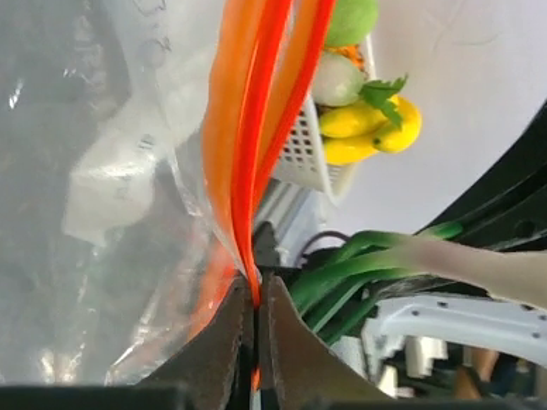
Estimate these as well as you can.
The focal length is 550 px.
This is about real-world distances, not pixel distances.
As the crow flies, the spot at pixel [443, 300] to the spot at pixel [412, 123] is 21.4 cm.
From the viewpoint of this photo, the spot at pixel [420, 197] is 82.7 cm away.
Relative to the camera, the spot at pixel [330, 369] sits at a depth of 8.7 cm.
The camera sees the spot at pixel [11, 257] at a depth of 33.3 cm.
Straight-line distance, the spot at pixel [420, 197] to the spot at pixel [330, 369]: 77.1 cm.
The distance of the spot at pixel [21, 179] from the spot at pixel [506, 237] is about 28.0 cm.
